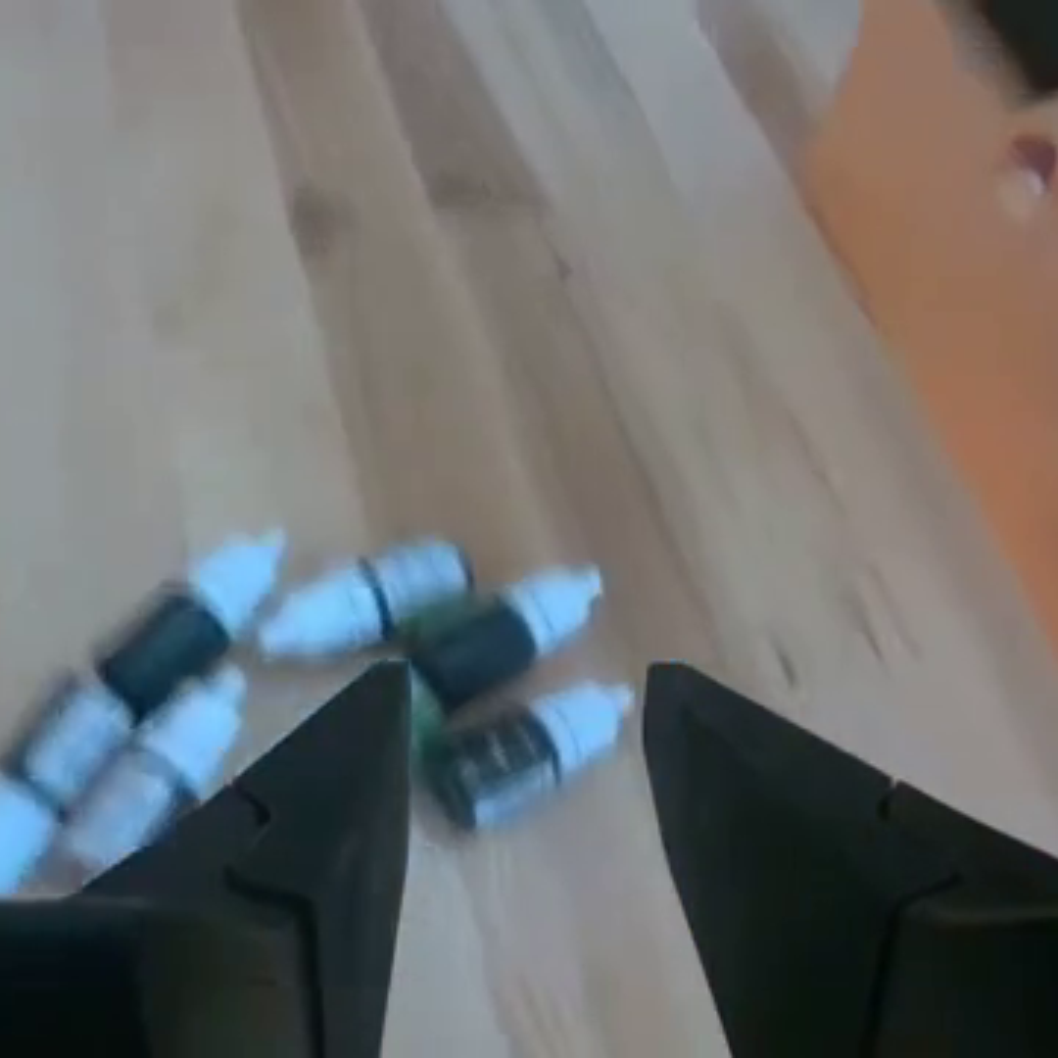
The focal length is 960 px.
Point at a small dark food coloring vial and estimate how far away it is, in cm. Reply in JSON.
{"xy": [509, 759], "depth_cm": 19.5}
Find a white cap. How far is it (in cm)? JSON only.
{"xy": [556, 598], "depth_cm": 21.8}
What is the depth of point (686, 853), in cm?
9.2
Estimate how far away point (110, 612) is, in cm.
21.3
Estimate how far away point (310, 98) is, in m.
0.306
